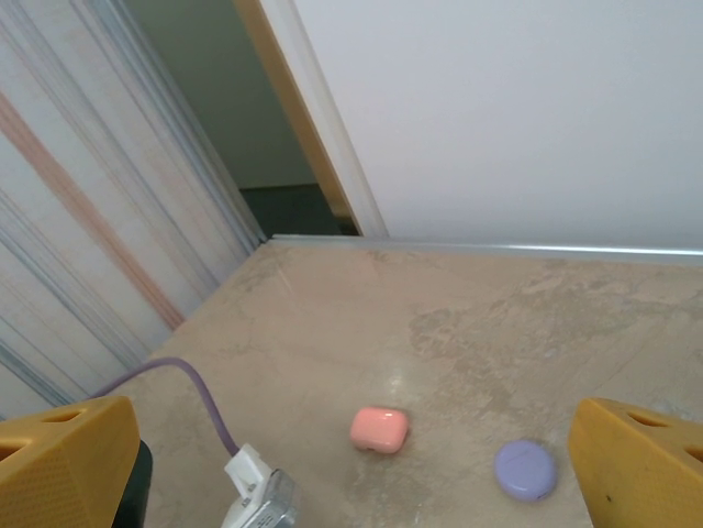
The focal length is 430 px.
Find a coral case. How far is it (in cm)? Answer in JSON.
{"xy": [380, 428], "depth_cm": 44.4}
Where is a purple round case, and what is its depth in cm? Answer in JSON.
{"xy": [525, 470], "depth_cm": 35.9}
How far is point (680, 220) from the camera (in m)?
0.551
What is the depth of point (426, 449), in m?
0.429
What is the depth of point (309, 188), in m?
3.125
